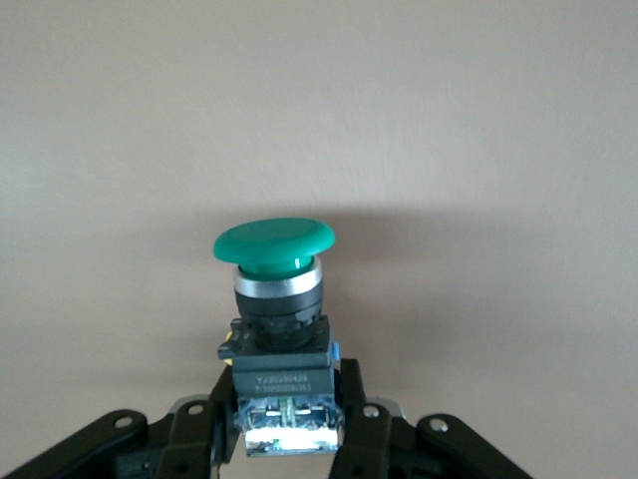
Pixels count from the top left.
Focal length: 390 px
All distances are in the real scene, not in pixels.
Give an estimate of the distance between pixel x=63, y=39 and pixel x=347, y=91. 162 millimetres.
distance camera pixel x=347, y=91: 208 millimetres.
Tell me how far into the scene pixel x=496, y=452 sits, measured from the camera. 98 millimetres.
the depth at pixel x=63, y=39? 214 millimetres.
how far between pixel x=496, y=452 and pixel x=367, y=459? 35 millimetres.
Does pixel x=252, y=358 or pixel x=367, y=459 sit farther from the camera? Pixel x=252, y=358.
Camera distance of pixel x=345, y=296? 220 millimetres.
